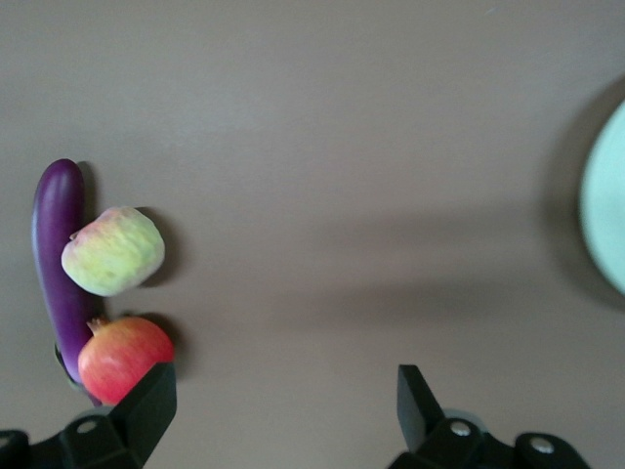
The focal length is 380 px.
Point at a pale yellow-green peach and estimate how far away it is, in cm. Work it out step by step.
Pixel: (109, 258)
Edge pixels: (91, 223), (137, 285)
Span in the image = √((137 − 91)² + (285 − 223)²) = 77 px
True span ≈ 6.4 cm
Distance = focal length × true span ÷ span in the image = 380 × 6.4 ÷ 77 = 31.6 cm
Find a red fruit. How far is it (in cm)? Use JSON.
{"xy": [124, 347], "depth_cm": 32.7}
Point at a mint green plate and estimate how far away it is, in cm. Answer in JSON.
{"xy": [602, 191], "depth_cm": 31.7}
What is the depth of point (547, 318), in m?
0.355
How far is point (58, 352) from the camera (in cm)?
37.0
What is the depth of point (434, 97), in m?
0.328
